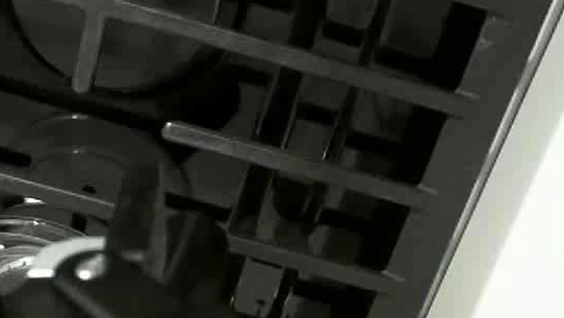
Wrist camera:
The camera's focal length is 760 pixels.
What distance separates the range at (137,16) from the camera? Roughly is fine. 341 mm
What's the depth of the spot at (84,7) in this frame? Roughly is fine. 340 mm
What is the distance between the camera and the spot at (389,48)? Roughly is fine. 390 mm
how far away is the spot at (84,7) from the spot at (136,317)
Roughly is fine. 265 mm
